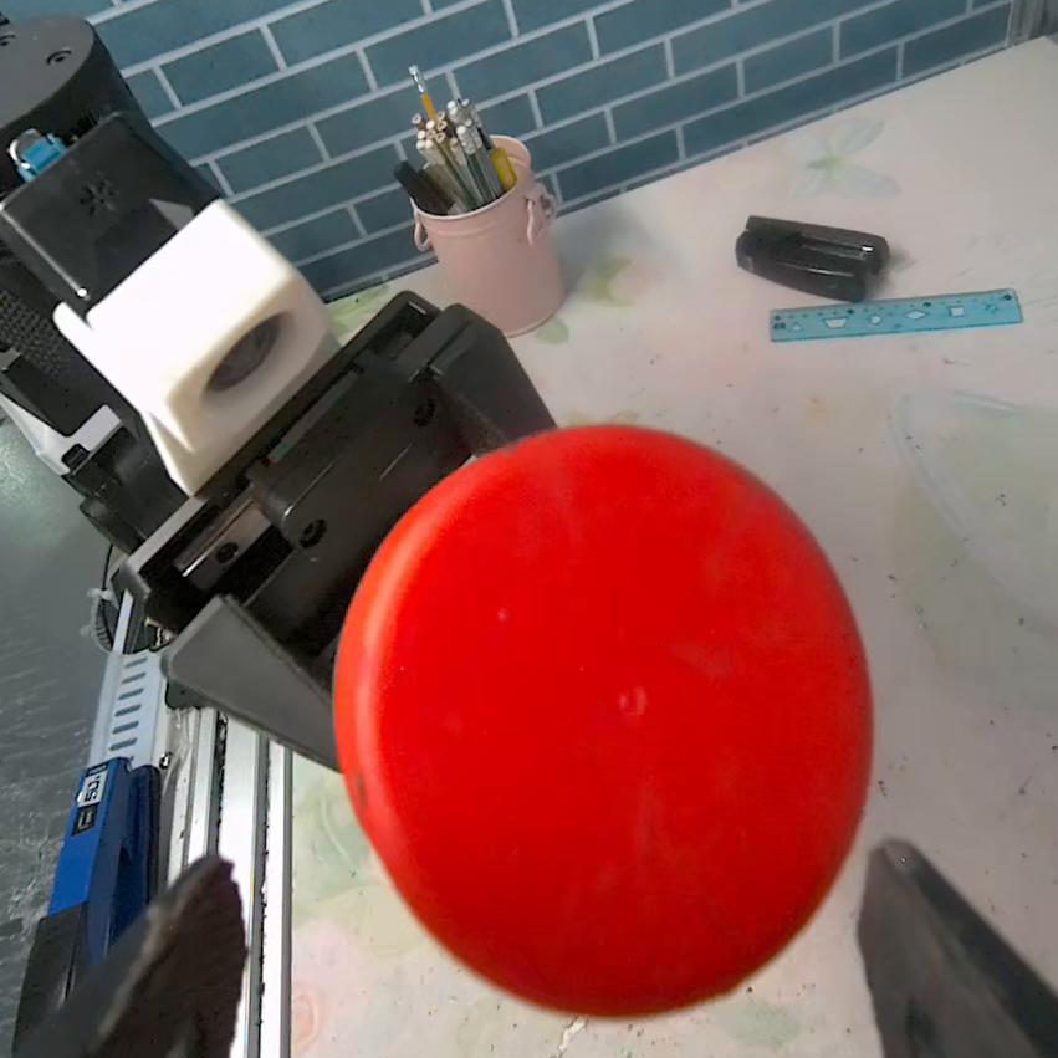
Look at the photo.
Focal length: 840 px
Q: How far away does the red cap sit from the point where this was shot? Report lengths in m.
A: 0.096
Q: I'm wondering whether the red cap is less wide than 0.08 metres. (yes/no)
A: Yes
